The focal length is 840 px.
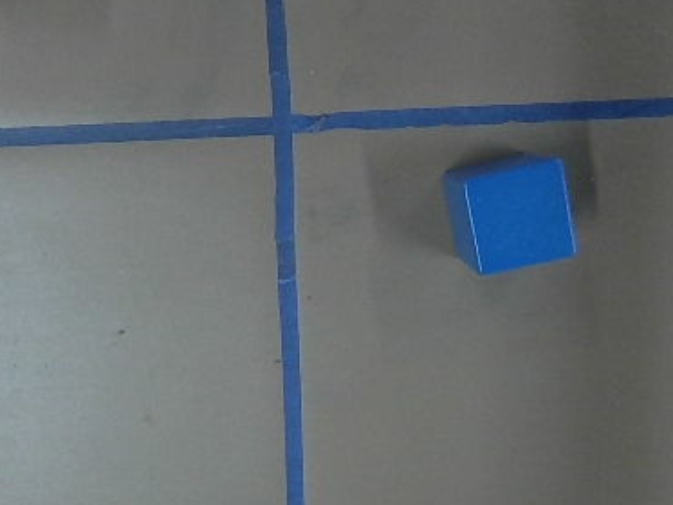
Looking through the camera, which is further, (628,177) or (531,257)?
(628,177)

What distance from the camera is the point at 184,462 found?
1.562ft

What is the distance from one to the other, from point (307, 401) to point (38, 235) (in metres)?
0.18

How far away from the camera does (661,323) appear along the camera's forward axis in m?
0.48

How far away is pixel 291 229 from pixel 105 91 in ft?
0.40

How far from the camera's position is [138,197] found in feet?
1.47

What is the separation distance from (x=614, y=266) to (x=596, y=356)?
52mm

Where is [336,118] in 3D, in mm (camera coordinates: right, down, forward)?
(0, -72, 451)

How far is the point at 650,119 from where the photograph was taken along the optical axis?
0.47 metres

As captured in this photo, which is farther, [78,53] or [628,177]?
[628,177]

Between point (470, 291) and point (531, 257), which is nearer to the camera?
point (531, 257)

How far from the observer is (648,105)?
46.4cm

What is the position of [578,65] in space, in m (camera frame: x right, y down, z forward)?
(0.127, -0.099, 0.457)

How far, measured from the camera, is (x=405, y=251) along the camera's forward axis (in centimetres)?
46.6

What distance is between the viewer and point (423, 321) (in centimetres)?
47.3

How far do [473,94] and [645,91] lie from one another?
0.09 m

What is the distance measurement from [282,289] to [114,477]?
0.15 metres

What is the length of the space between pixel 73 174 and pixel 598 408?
32.3cm

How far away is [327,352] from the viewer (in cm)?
47.2

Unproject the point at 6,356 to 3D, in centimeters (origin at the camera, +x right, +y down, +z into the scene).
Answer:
(-18.5, 5.8, 45.7)

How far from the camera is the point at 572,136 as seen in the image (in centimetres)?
46.3
